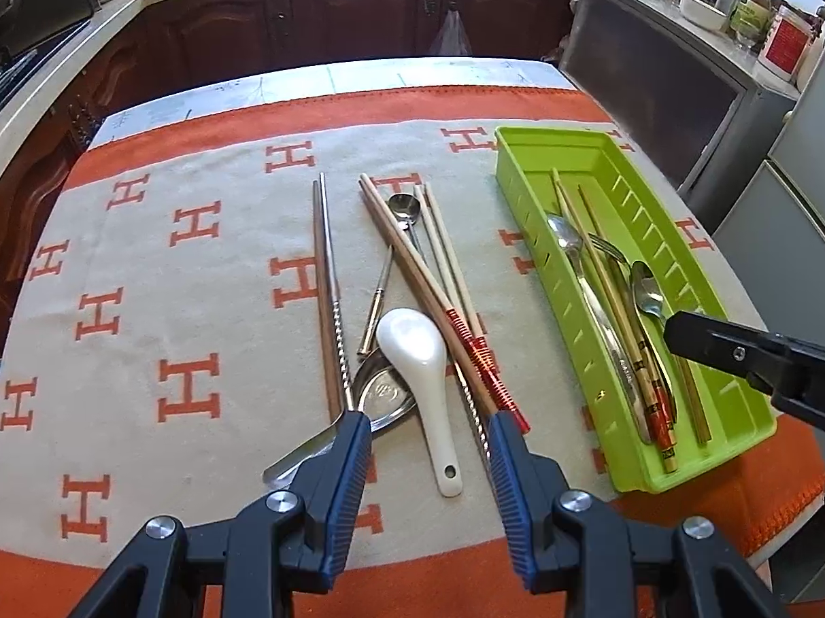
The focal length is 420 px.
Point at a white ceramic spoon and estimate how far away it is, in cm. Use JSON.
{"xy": [417, 357], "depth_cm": 23.3}
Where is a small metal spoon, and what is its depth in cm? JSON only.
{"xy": [405, 208], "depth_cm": 31.1}
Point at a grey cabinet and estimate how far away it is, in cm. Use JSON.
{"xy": [666, 77], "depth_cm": 66.0}
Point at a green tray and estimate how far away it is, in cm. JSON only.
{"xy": [737, 425], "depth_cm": 22.2}
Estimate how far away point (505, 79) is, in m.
0.485
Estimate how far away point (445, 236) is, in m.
0.305
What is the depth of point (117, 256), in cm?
27.8
